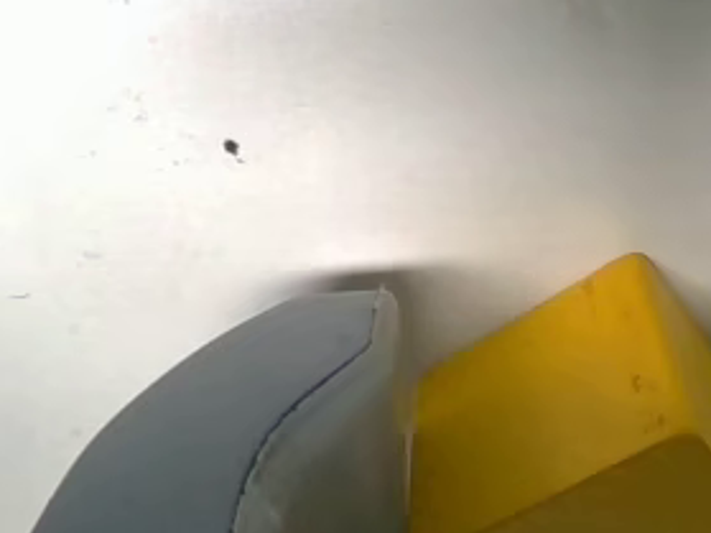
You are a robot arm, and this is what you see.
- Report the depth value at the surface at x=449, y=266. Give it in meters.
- 0.145 meters
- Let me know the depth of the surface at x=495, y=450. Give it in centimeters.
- 12.5 centimeters
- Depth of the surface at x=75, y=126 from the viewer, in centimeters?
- 13.8 centimeters
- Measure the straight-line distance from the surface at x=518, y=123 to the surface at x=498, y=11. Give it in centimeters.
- 1.5 centimeters
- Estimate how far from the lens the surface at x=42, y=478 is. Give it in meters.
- 0.172 meters
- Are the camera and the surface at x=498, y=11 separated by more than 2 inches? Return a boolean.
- True
